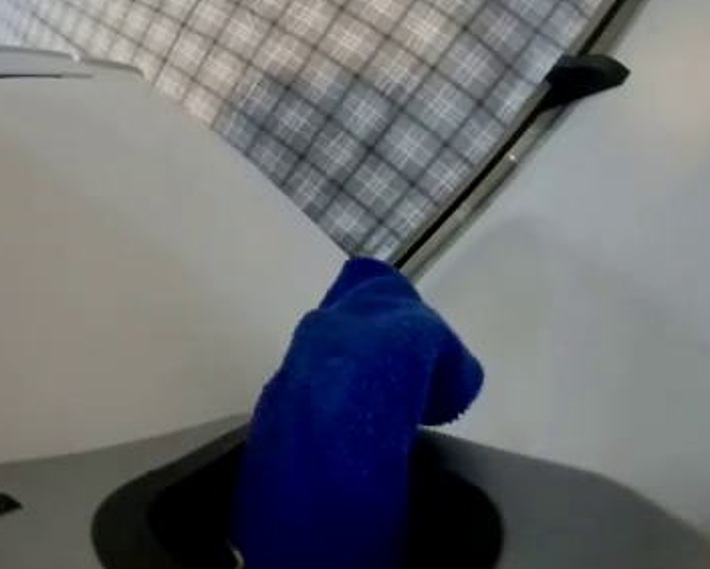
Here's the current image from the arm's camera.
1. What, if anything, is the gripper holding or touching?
The gripper appears to be holding a blue cloth.
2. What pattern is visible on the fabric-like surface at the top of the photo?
It has a plaid pattern of grey and white checks with dark lines.
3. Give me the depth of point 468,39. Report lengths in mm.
324
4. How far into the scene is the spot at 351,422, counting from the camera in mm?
67
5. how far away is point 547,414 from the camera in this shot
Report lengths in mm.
183
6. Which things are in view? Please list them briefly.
Blue cloth, plaid surface, white panels, dark edge strip, grey and black gripper parts
